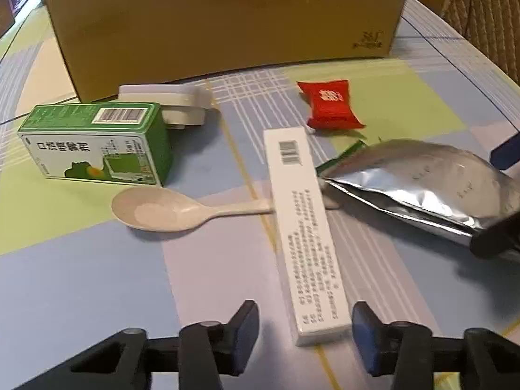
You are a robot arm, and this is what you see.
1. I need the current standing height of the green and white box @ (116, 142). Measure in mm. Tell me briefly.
The green and white box @ (116, 142) stands 56 mm high.
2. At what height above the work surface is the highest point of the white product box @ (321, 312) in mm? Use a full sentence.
Measured up from the work surface, the highest point of the white product box @ (321, 312) is at 49 mm.
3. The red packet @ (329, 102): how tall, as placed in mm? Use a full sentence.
In this pose, the height of the red packet @ (329, 102) is 23 mm.
